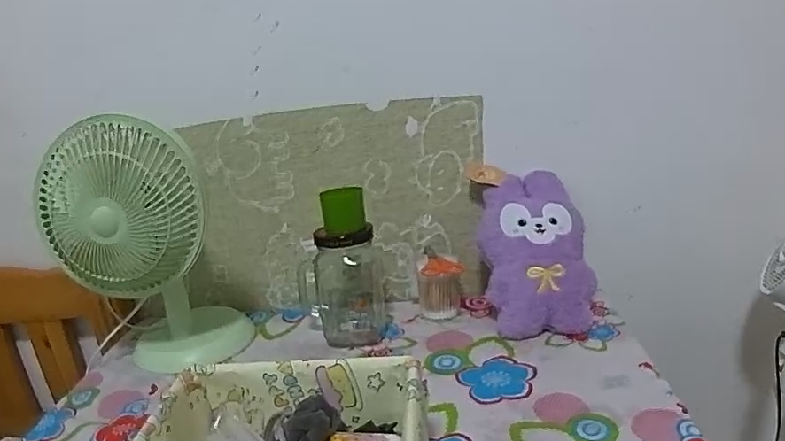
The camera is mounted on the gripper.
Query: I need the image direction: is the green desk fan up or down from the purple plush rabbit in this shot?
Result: Up
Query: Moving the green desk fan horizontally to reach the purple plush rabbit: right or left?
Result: Right
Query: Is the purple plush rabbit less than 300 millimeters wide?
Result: Yes
